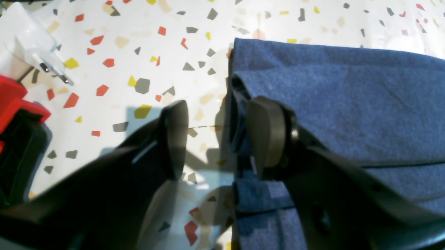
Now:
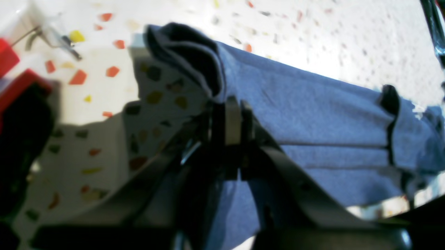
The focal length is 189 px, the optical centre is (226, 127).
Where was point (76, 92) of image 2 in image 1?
[69, 114]
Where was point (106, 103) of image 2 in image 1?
[94, 122]
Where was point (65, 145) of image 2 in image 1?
[57, 165]
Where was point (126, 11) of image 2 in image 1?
[115, 30]
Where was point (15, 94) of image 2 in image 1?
[11, 121]
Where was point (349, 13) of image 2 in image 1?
out of view
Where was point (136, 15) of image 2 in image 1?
[125, 31]
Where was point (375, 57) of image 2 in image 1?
out of view
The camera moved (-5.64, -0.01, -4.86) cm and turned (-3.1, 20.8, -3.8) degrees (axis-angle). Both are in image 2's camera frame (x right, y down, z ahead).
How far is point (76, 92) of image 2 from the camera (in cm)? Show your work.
Match in image 1: (69, 114)
Lens distortion: small
With the camera's turn undone = (69, 114) rotated by (3.1, -20.8, 3.8) degrees = (-108, 74)
Parallax in x = -108 - 76 = -184 px
Pixels from centre = -108 - 226 = -334 px
Depth = (focal length * move right - pixels from centre * move ahead) / parallax = (189 * (-5.64) - (-334) * (-4.86)) / (-184) = (-1065.96 - 1623.24) / (-184) = -2689.2 / (-184) = 14.6 cm
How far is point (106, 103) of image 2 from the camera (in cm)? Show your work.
Match in image 1: (94, 122)
Lens distortion: small
With the camera's turn undone = (94, 122) rotated by (3.1, -20.8, 3.8) degrees = (-51, 91)
Parallax in x = -51 - 106 = -157 px
Pixels from centre = -51 - 226 = -277 px
Depth = (focal length * move right - pixels from centre * move ahead) / parallax = (189 * (-5.64) - (-277) * (-4.86)) / (-157) = (-1065.96 - 1346.22) / (-157) = -2412.18 / (-157) = 15.4 cm
